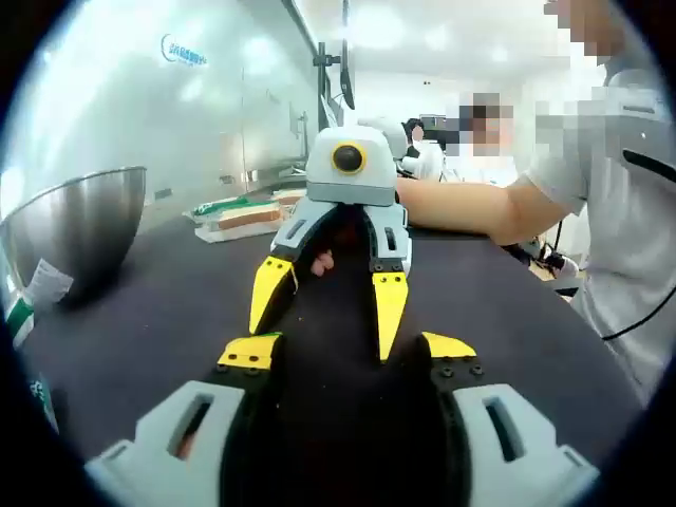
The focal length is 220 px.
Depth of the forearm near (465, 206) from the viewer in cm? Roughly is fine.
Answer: ~27 cm
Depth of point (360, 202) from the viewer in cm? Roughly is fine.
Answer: ~19 cm
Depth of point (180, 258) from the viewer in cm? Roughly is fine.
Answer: ~24 cm
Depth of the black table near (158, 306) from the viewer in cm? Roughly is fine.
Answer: ~14 cm
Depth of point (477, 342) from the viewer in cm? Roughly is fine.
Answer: ~11 cm
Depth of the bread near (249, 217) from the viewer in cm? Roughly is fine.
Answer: ~31 cm
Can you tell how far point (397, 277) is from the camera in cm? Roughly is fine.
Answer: ~14 cm
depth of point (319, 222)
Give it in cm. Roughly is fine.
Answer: ~18 cm
